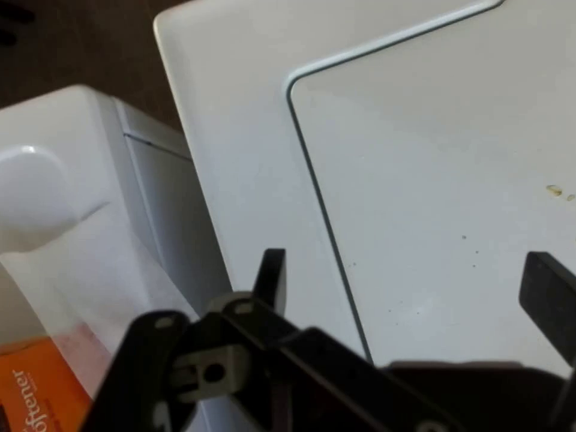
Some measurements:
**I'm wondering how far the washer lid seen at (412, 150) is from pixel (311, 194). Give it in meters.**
0.083 m

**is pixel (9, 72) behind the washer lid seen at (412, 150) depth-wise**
yes

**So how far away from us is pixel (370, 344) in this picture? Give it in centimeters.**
Its depth is about 32.5 cm.

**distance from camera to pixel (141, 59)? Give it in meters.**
Roughly 1.328 m from the viewpoint.

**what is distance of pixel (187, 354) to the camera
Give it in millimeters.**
106 mm from the camera.

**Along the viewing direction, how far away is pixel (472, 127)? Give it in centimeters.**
The depth is 31.6 cm.

